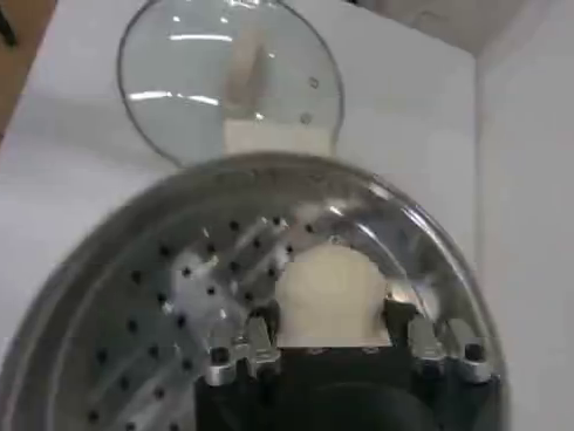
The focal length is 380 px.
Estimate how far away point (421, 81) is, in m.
0.608
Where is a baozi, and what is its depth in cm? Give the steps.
Position in the image: (330, 295)
Edges: (275, 295), (385, 295)
Size in pixels = 385 - 275 = 110 px
Physical size ~ 6.0 cm
Distance = focal length * physical size / size in pixels = 380 * 6.0 / 110 = 20.7 cm
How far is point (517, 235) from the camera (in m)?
0.504
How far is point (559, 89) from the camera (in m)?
0.490
